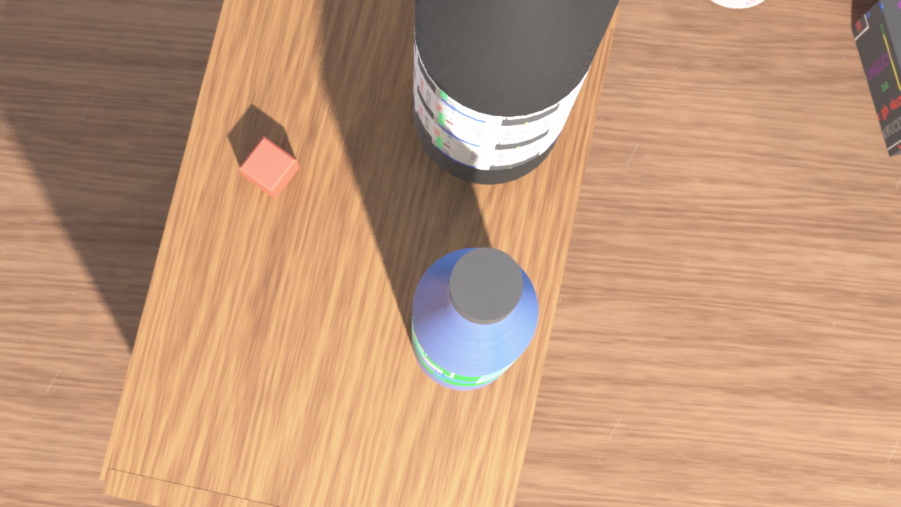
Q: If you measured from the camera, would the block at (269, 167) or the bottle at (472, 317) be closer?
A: bottle
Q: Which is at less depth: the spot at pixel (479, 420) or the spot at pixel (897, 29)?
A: spot at pixel (479, 420)
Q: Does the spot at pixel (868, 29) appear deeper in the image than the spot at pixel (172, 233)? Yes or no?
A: yes
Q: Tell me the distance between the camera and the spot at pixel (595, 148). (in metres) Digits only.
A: 1.213
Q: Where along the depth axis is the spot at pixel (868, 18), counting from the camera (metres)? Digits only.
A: 1.193
